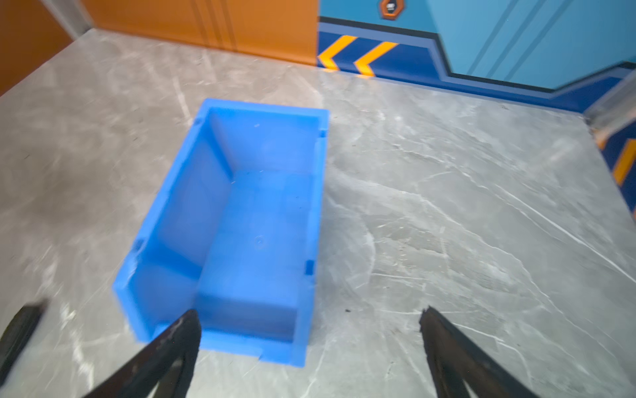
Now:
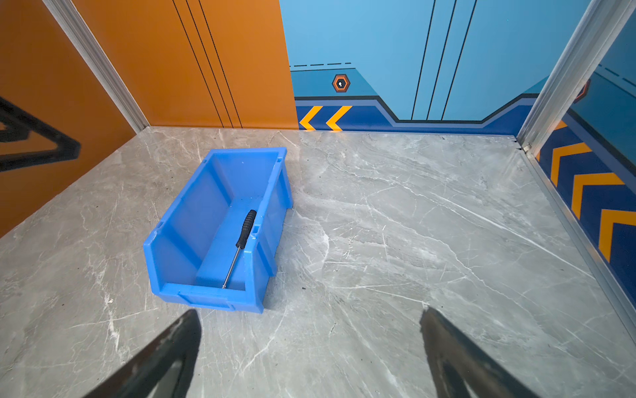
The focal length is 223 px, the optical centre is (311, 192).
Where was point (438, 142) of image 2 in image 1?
[499, 112]
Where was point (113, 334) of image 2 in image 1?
[83, 368]
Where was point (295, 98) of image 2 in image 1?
[320, 18]
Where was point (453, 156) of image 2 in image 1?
[519, 135]
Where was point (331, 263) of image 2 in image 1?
[380, 276]
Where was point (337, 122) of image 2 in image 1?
[370, 64]
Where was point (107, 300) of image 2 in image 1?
[66, 314]
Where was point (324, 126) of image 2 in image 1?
[351, 66]
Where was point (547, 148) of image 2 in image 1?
[619, 136]
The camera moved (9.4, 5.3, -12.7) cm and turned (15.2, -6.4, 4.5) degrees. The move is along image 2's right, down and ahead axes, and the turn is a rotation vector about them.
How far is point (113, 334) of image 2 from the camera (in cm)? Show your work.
In image 1: (83, 368)
Lens distortion: small, but non-square pixels can throw off triangulation
Depth ≈ 32.9 cm
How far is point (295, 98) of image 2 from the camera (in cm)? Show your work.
In image 1: (320, 18)
Lens distortion: small, but non-square pixels can throw off triangulation
Depth ≈ 63.8 cm
